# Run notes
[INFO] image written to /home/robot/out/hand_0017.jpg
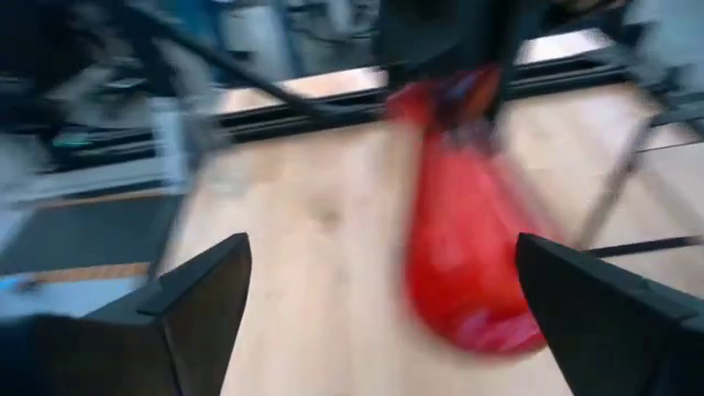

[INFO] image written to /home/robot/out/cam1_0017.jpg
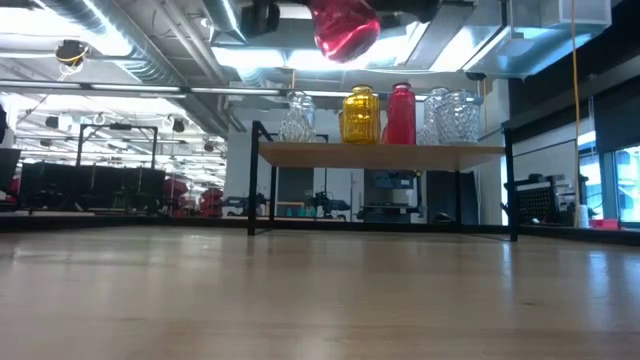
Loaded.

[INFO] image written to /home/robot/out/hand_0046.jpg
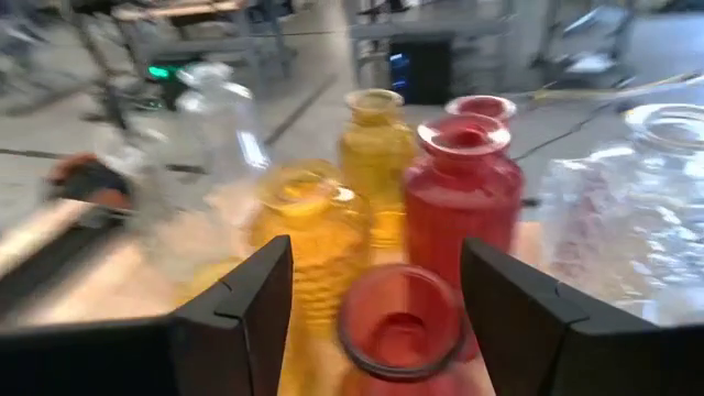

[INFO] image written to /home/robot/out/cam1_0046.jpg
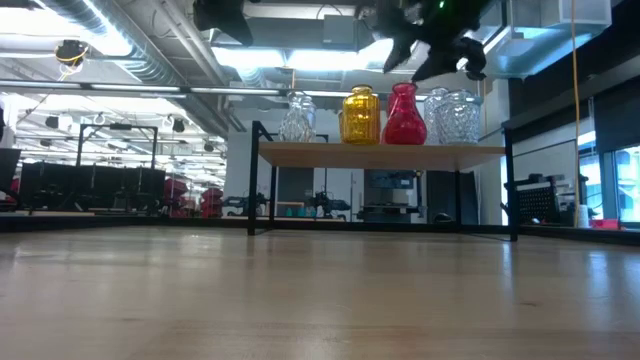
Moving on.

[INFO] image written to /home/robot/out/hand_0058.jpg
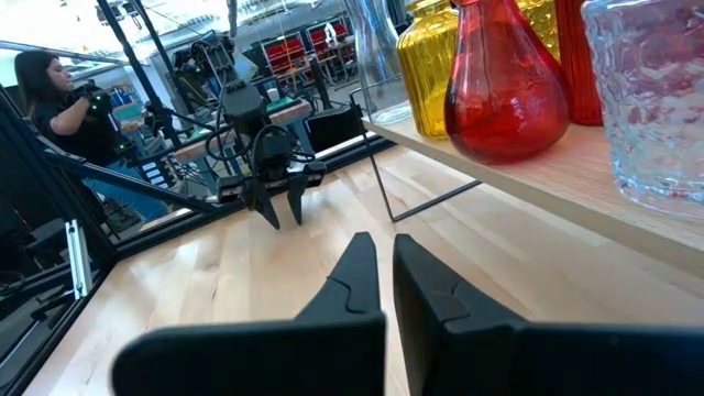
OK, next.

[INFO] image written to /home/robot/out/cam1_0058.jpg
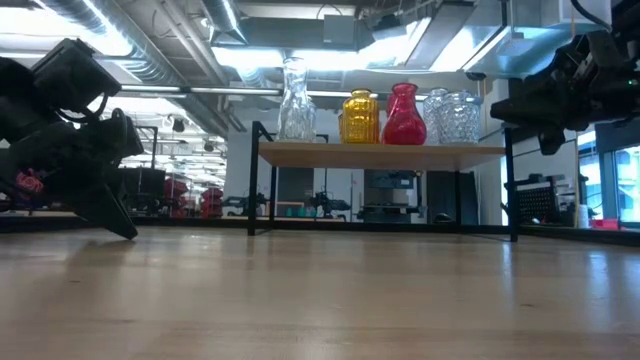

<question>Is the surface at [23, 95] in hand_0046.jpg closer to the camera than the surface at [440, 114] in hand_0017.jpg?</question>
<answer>No</answer>
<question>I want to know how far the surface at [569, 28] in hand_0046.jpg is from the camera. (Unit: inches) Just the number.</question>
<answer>129.2</answer>
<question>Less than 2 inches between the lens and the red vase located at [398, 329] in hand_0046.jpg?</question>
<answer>No</answer>
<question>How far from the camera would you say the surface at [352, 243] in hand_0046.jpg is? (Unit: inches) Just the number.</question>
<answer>7.5</answer>
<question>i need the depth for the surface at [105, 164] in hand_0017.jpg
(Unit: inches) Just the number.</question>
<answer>25.8</answer>
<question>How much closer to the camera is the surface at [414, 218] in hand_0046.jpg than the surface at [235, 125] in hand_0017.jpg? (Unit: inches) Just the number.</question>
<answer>19.5</answer>
